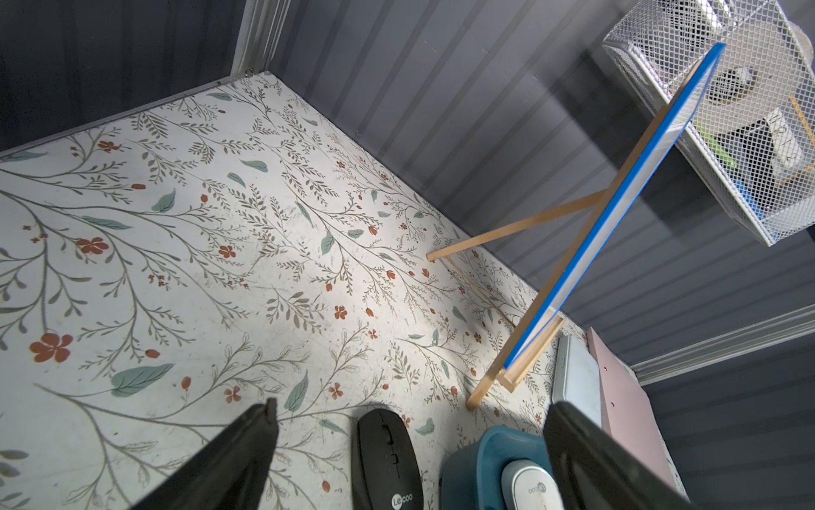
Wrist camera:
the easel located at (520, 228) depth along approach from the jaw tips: 0.301 meters
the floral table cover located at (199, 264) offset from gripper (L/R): Left 0.190 meters
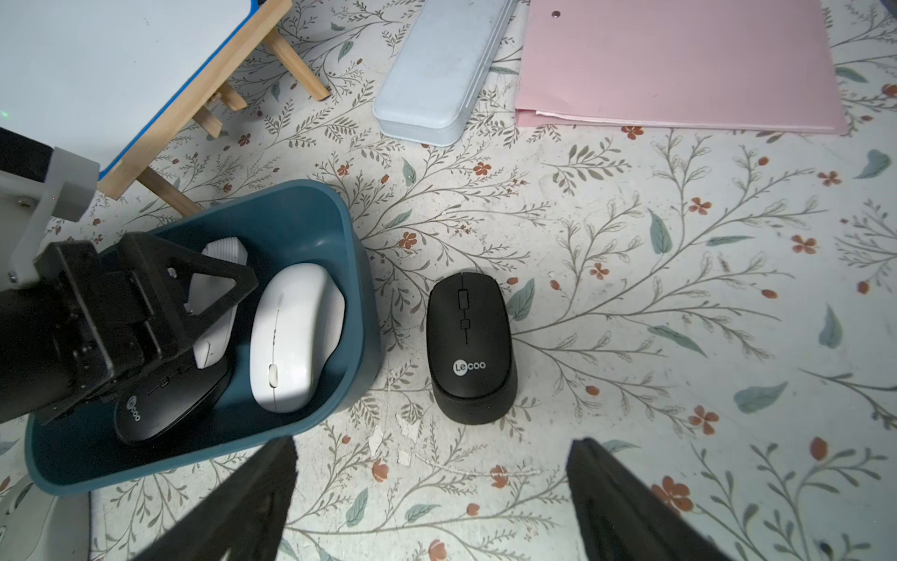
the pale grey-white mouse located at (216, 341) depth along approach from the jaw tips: 0.112 meters
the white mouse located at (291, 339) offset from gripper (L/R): Left 0.107 meters
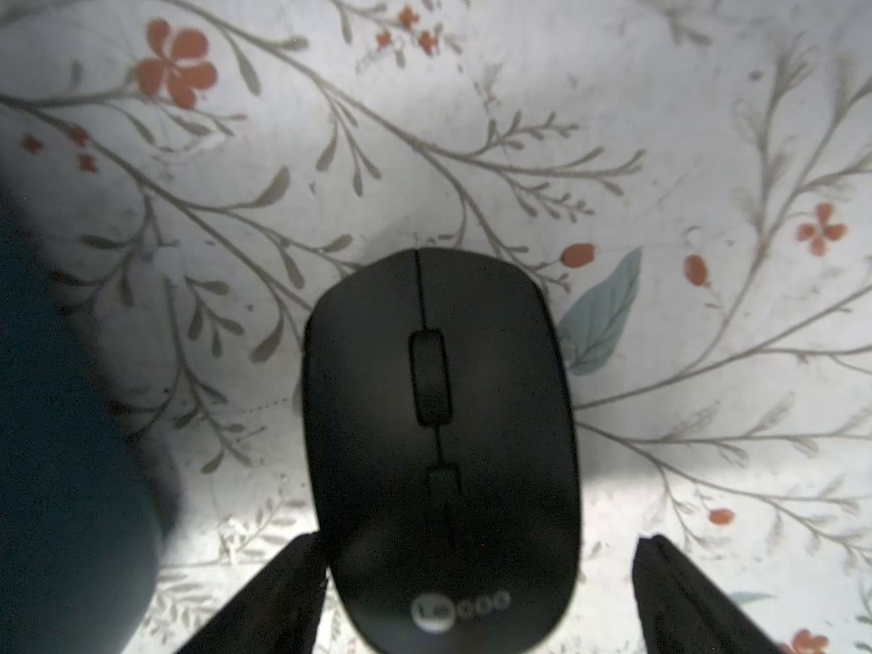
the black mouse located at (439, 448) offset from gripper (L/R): Left 0.010 meters
